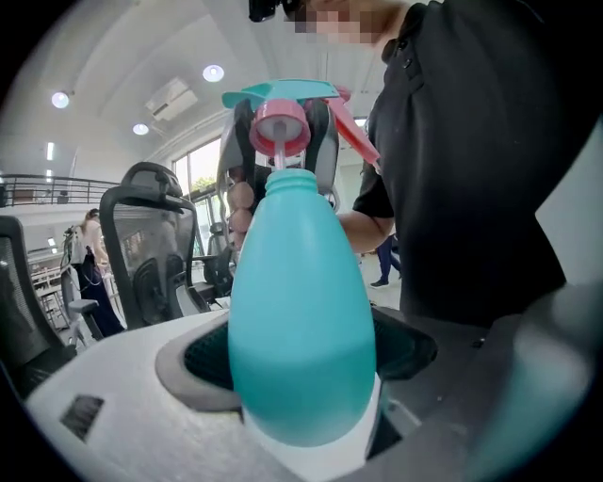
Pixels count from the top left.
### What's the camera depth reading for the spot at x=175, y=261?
20.9in

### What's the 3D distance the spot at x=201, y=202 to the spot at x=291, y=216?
227.2in

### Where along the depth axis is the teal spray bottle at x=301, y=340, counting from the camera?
2.2in

